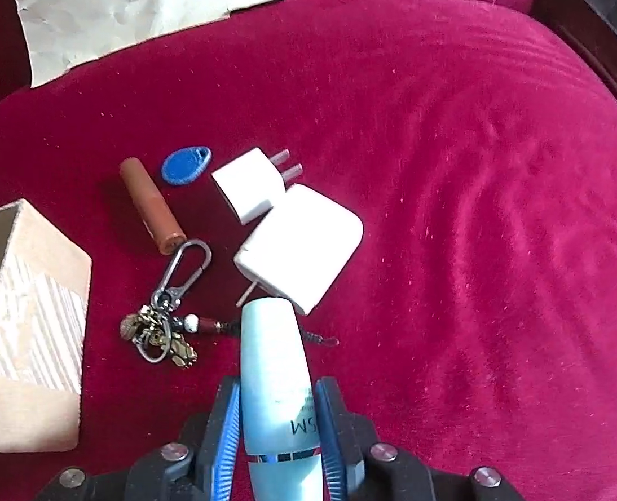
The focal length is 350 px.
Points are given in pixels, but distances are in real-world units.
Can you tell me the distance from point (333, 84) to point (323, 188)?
98mm

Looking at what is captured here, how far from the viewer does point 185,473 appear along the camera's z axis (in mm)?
63

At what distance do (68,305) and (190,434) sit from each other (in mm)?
125

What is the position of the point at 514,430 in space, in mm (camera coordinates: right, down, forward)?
(113, 91, 141)

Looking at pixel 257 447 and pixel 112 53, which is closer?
pixel 257 447

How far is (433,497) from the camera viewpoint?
0.054 metres

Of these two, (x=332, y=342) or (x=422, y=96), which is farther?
(x=422, y=96)

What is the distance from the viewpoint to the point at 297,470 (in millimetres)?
91

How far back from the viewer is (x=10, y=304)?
0.344ft

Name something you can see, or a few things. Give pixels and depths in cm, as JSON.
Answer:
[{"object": "red seat cushion", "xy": [484, 244], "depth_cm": 18.7}, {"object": "brown tube", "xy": [152, 205], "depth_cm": 18.3}, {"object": "blue key fob", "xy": [186, 165], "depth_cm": 20.4}, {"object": "carabiner", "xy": [168, 312], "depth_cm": 16.8}, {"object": "box", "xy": [4, 312], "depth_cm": 10.0}, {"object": "pale blue bottle", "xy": [278, 413], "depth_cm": 9.8}]

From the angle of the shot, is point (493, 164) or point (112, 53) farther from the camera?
point (112, 53)

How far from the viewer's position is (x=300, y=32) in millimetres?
273

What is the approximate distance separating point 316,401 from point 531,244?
0.174 m

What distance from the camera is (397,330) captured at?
166 mm

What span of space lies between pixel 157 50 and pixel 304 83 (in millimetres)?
166

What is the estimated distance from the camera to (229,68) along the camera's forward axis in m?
0.252

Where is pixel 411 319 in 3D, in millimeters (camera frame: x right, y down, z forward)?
(53, 34, 168)

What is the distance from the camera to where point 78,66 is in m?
0.286
